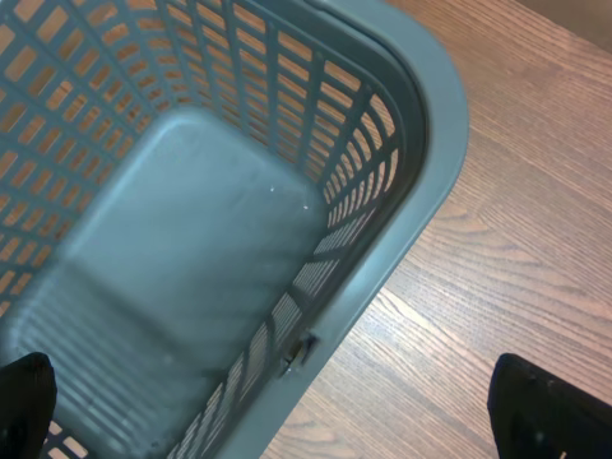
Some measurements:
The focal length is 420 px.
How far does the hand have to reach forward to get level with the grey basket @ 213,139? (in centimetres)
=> 40.0 cm
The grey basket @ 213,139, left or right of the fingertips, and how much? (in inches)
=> 2.3 in to the left
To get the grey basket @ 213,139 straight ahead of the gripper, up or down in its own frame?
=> down
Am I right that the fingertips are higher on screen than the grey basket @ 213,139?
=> no
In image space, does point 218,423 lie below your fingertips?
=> yes
